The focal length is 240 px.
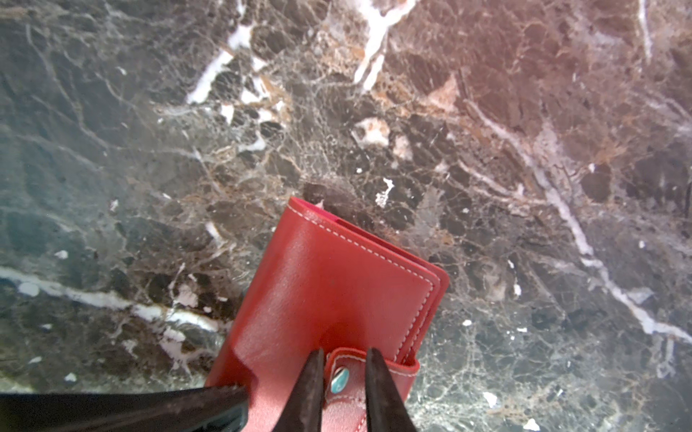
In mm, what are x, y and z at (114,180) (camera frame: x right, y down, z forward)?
(-99, -17, 105)

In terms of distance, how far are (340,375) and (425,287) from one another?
4.6 centimetres

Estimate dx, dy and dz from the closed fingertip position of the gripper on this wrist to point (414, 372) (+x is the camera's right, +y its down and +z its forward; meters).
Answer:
(0.030, 0.008, 0.006)

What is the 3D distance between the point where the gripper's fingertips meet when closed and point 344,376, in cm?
0.5

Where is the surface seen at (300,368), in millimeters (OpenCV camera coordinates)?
(-17, 54, 96)

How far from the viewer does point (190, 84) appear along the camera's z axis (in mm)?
103

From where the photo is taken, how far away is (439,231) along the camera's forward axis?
11.5 centimetres

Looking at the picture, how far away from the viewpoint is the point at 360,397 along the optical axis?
0.096m

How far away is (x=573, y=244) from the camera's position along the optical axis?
0.391 ft

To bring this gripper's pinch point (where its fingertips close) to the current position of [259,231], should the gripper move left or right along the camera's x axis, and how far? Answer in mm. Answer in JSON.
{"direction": "left", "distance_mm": 38}

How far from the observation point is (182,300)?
0.364ft

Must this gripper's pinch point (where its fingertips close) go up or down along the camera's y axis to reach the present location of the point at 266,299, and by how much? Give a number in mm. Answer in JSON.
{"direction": "up", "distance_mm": 23}

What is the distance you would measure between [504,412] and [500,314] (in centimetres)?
5.0

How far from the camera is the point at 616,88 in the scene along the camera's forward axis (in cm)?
11.3

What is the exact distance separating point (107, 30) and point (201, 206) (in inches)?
2.96

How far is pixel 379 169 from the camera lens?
0.363 feet

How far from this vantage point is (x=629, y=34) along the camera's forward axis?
11.1cm

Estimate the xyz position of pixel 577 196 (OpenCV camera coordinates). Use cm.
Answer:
(11.4, -1.2, 11.7)

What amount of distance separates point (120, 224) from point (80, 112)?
46 mm

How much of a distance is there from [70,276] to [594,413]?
266 millimetres

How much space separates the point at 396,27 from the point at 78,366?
20.2cm

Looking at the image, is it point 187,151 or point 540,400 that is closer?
point 187,151

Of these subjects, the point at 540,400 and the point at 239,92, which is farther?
the point at 540,400

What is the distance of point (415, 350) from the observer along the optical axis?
0.334 feet
